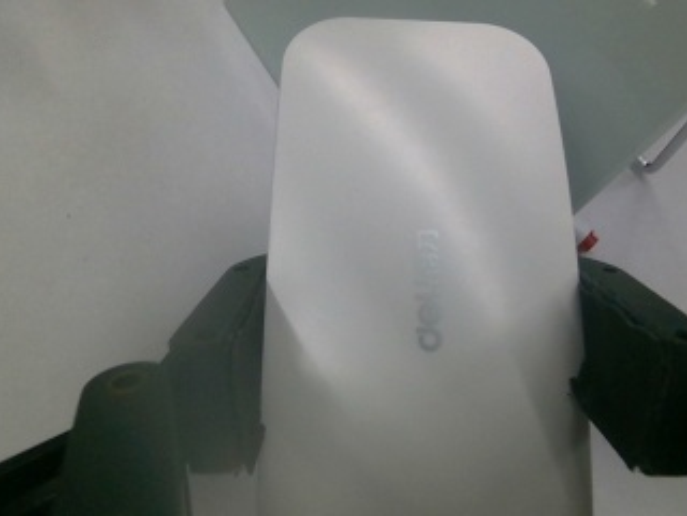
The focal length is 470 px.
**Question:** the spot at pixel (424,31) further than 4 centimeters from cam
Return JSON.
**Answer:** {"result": true}

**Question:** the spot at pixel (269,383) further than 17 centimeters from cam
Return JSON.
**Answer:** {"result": false}

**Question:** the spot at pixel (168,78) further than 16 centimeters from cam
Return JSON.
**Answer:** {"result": true}

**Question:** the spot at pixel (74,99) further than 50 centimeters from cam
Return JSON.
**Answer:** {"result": false}

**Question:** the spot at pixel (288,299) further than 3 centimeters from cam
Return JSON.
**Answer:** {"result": true}

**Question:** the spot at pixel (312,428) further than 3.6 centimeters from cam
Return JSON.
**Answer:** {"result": true}

